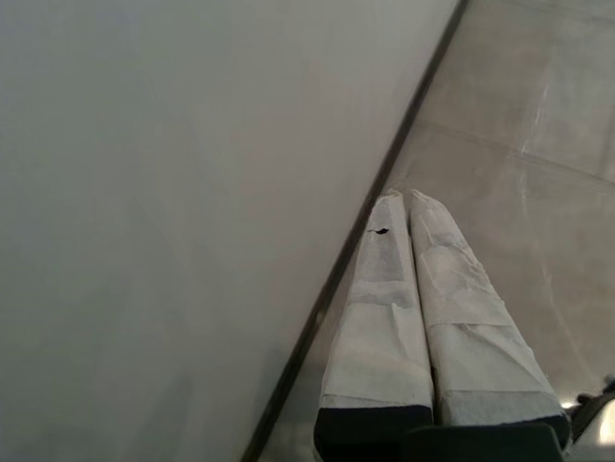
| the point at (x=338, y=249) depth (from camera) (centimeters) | 74.7 |
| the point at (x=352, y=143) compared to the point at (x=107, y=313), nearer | point at (x=107, y=313) |
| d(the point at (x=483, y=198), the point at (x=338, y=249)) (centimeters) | 28.7 |
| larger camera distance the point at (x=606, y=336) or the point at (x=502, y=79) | point at (x=502, y=79) |
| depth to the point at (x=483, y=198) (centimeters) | 80.3 |
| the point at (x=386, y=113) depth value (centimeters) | 71.4 |
